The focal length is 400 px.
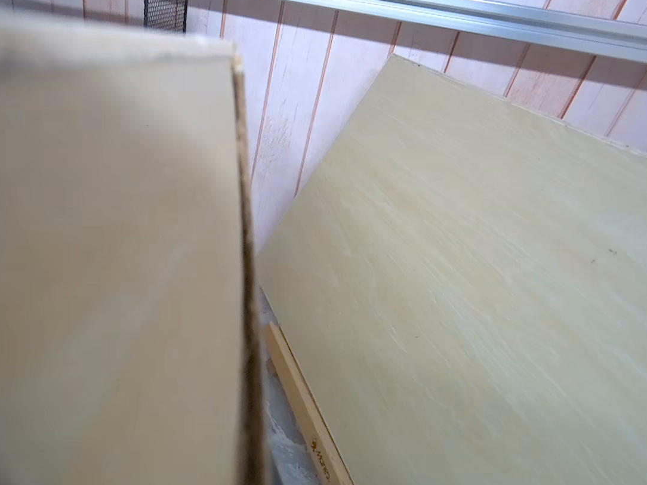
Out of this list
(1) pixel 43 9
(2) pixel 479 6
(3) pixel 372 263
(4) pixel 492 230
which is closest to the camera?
(4) pixel 492 230

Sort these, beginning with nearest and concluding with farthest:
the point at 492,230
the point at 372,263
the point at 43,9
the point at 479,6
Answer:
the point at 492,230
the point at 372,263
the point at 479,6
the point at 43,9

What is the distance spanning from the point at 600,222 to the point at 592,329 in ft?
0.206

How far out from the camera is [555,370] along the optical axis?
291 millimetres

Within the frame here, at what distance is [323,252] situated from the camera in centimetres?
46.6

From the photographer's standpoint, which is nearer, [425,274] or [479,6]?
[425,274]

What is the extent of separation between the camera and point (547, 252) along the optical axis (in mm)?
314

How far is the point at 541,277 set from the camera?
311 millimetres

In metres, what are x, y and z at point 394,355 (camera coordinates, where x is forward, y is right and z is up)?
(0.369, 0.055, -0.090)

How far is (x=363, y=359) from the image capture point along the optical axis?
38.8 centimetres

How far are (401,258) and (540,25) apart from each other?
10.70 inches

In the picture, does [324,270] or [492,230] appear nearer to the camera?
[492,230]

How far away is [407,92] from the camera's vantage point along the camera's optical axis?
445 millimetres

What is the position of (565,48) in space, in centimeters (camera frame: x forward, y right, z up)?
(46.5, 23.3, 18.2)

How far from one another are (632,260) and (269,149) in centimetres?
42.0

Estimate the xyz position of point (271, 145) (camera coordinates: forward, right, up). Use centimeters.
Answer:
(58.0, -8.0, 13.3)

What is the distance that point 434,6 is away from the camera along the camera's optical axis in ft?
1.517

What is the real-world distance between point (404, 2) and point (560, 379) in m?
0.370

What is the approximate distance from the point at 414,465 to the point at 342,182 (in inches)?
10.62

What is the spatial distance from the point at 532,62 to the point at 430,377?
1.214 ft

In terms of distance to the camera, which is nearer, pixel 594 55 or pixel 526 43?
pixel 594 55

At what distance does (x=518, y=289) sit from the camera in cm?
31.9

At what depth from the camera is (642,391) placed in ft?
0.863
